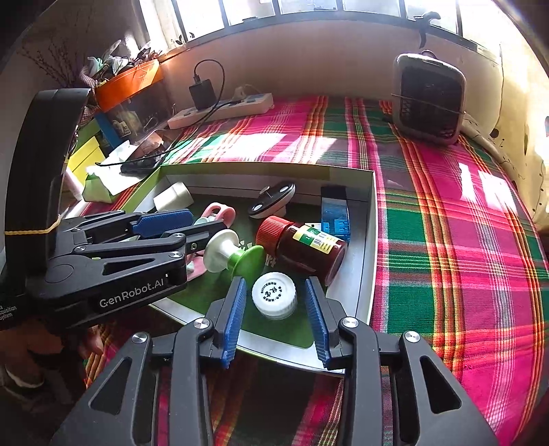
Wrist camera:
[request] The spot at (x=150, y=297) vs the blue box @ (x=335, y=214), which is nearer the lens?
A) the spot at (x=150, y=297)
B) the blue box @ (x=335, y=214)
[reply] A
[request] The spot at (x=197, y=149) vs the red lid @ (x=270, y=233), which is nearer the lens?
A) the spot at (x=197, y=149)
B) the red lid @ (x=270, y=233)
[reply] B
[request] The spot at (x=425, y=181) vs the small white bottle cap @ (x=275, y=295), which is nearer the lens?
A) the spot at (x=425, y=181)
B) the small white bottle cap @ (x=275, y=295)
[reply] B
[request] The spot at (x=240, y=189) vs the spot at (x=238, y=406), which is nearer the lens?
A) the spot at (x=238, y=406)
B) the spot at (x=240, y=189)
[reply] A
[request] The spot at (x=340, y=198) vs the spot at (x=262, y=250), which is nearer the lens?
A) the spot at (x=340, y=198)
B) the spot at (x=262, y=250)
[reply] B
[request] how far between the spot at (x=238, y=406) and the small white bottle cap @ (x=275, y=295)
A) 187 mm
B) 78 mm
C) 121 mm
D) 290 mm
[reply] B
